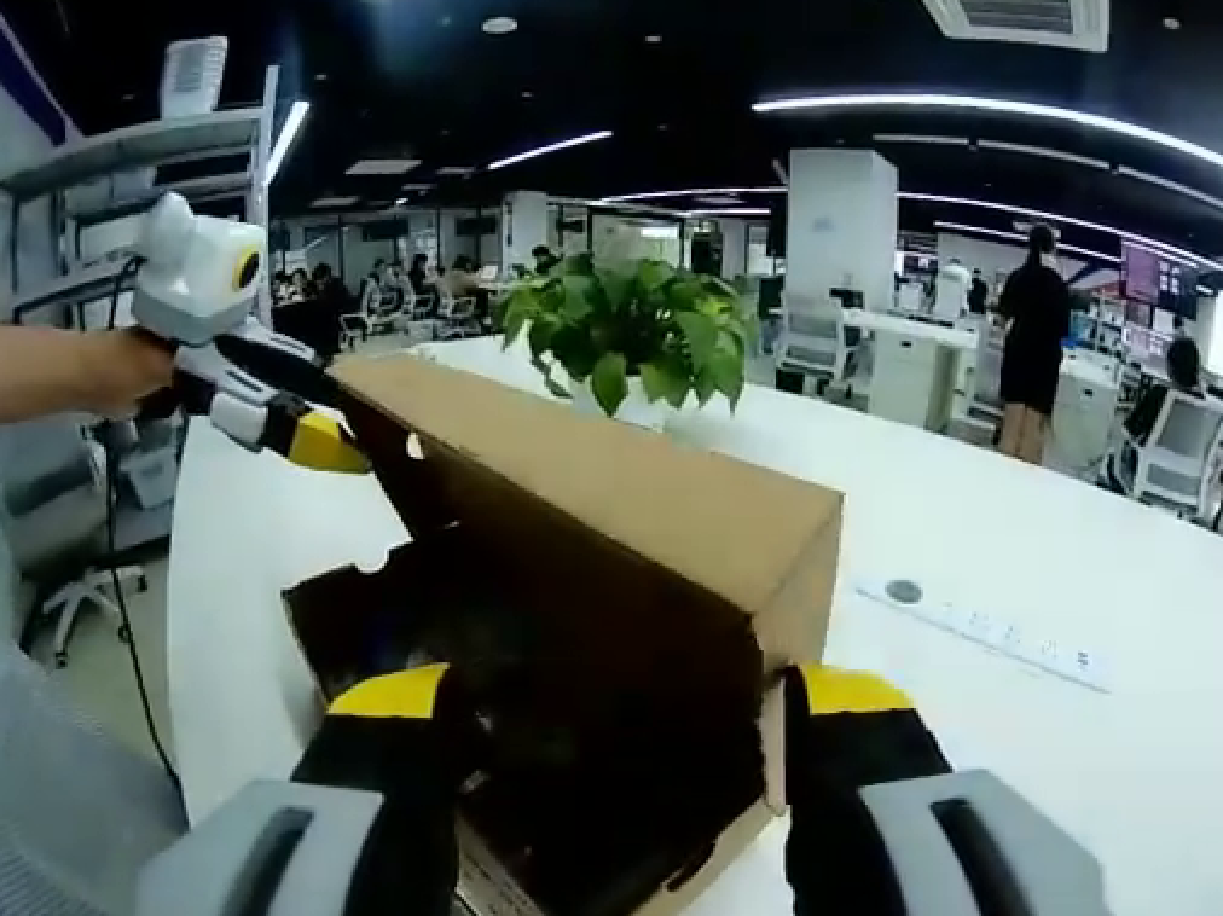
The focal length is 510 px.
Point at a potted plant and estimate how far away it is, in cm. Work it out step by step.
Pixel: (648, 334)
Endpoints: (499, 307), (744, 363)
Span in the image = √((744 - 499)² + (363 - 307)²) = 251 px
Real span ≈ 35.0 cm
Depth = focal length × real span / span in the image = 510 × 35.0 / 251 = 71.1 cm
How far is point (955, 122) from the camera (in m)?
3.19
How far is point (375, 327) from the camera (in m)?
5.00
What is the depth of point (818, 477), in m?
0.69
